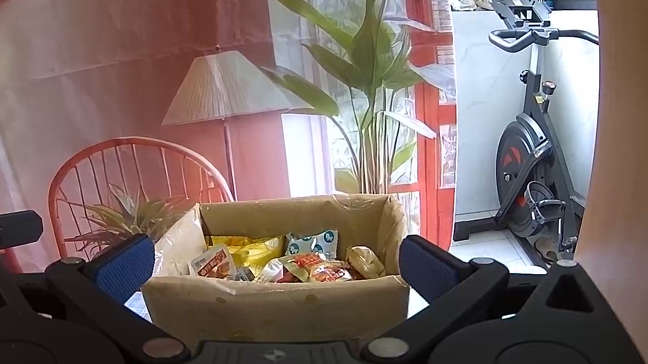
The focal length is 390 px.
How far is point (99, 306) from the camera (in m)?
0.07
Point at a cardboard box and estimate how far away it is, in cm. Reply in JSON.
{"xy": [196, 310], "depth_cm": 37.4}
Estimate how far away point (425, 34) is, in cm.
71.7
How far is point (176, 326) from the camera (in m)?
0.40
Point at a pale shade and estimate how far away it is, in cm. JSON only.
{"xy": [222, 85], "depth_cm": 69.2}
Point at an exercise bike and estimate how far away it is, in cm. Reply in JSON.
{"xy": [536, 194], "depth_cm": 91.0}
